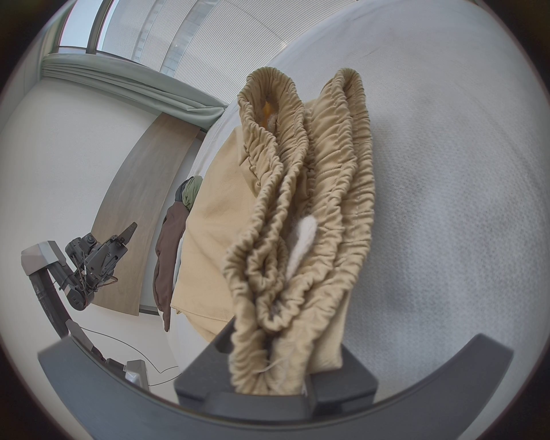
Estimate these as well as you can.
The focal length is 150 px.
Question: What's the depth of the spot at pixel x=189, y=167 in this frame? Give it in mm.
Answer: 1033 mm

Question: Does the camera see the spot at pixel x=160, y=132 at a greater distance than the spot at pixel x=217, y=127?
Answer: Yes

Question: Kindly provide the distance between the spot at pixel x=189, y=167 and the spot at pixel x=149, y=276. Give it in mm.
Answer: 829 mm

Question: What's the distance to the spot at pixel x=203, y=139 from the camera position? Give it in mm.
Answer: 1157 mm

